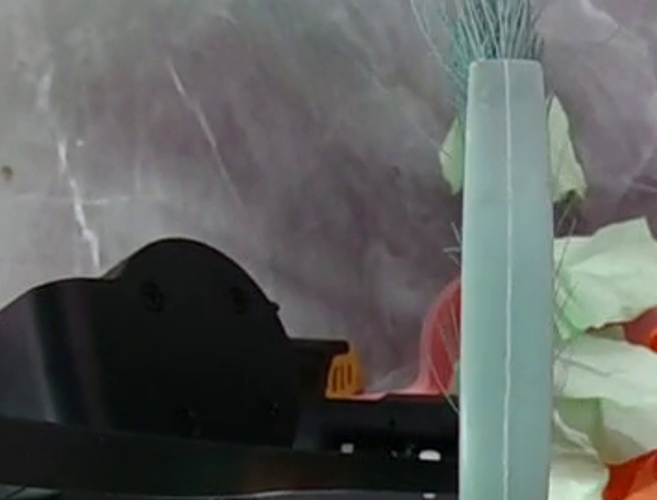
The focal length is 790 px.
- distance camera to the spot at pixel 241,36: 468 millimeters
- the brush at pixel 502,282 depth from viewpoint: 77 millimeters
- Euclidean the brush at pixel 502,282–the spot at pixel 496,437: 15 millimeters
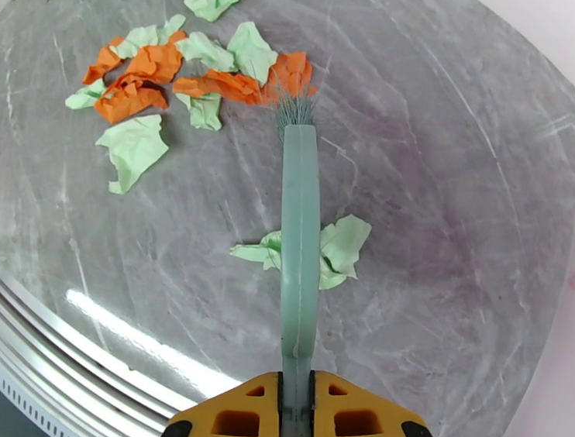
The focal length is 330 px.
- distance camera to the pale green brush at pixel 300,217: 79 millimeters
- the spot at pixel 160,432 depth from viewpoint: 269 millimeters
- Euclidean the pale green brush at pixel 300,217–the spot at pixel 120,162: 276 millimeters
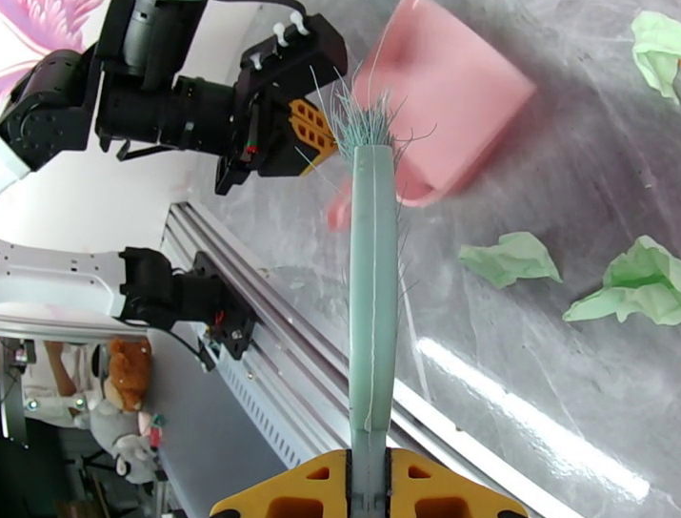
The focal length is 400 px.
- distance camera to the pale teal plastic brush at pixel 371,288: 77 millimeters
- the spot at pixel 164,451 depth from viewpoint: 694 millimeters
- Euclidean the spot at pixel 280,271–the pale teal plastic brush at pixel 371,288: 364 millimeters
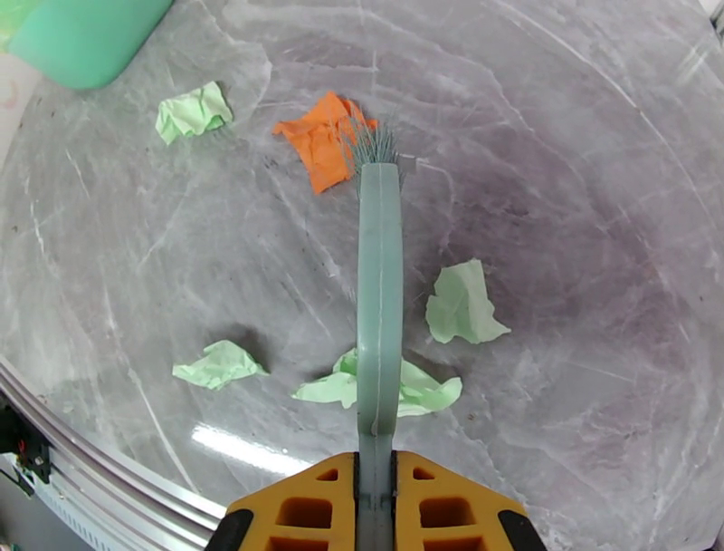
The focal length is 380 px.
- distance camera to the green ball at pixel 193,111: 285 millimeters
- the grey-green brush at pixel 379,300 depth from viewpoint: 78 millimeters
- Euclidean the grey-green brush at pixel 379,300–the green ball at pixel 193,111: 302 millimeters
